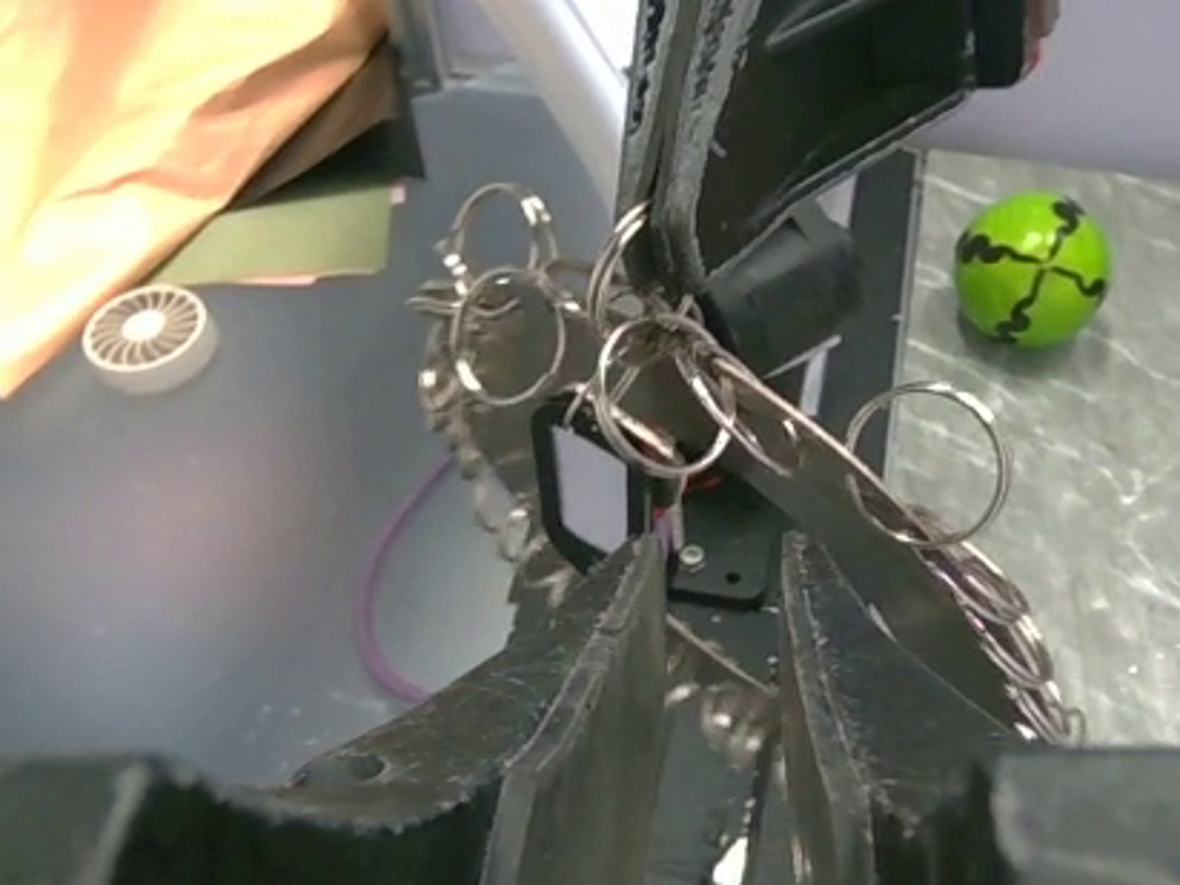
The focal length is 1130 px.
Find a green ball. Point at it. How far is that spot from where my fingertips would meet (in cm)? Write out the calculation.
Where the fingertips would meet: pixel (716, 558), depth ≈ 14.9 cm
Green ball: pixel (1032, 264), depth ≈ 56.5 cm
Ahead = object depth − fingertip depth = 56.5 − 14.9 = 41.6 cm
Right of the fingertips ≈ 14.3 cm
Down from the fingertips ≈ -9.5 cm
Distance = √(ahead² + right² + down²) = √(41.6² + 14.3² + (-9.5)²) = 45.0 cm
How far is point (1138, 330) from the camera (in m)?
0.64
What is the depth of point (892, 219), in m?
0.69
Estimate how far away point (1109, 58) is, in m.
0.70
